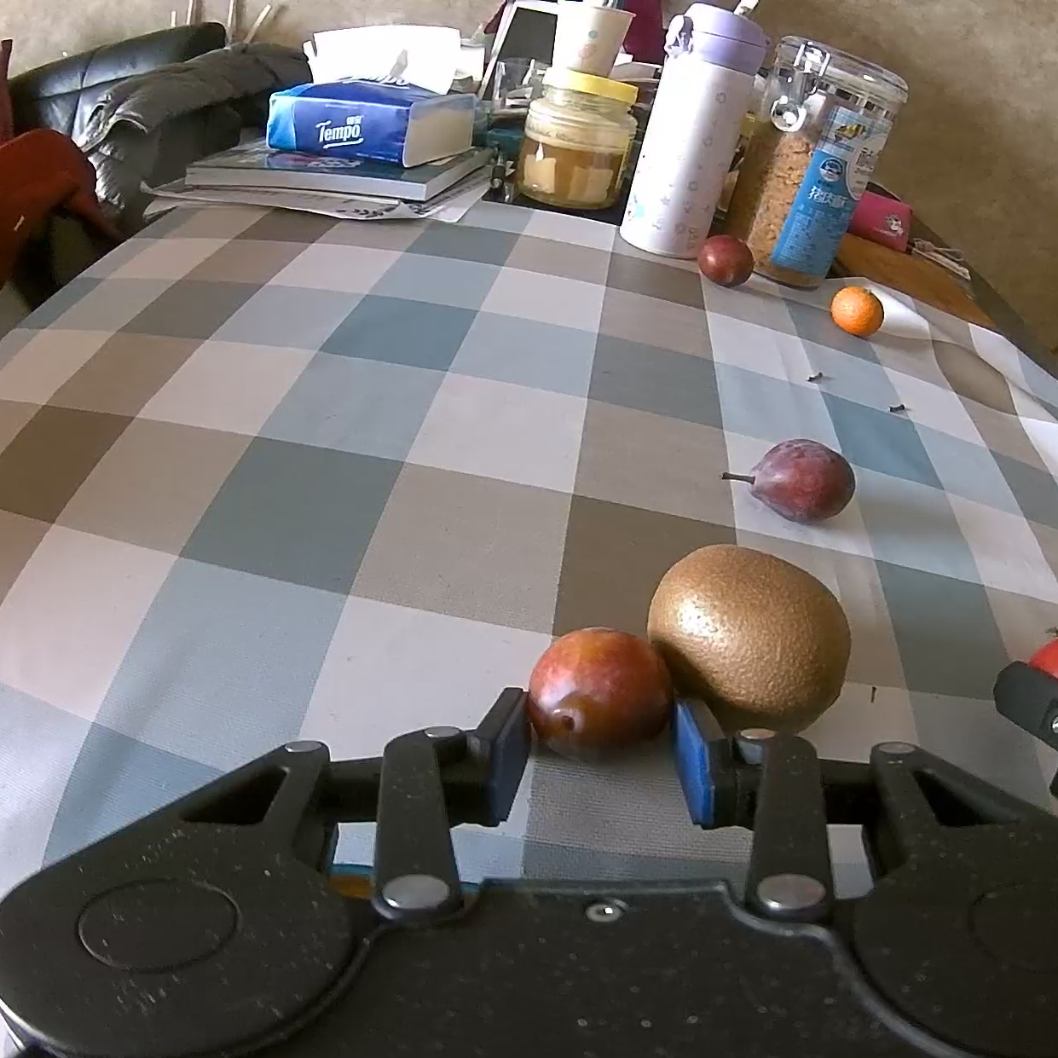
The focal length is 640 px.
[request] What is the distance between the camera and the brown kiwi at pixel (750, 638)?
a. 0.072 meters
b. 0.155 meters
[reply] b
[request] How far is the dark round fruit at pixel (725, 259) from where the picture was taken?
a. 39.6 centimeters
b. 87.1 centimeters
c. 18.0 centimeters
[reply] a
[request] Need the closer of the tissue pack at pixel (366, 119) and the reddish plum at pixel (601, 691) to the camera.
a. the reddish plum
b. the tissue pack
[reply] a
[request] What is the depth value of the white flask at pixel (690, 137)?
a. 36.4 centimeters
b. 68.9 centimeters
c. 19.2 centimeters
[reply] a
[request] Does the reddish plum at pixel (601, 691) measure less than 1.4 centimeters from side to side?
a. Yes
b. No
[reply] b
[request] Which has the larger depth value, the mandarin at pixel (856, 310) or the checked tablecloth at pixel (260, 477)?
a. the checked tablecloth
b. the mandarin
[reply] b
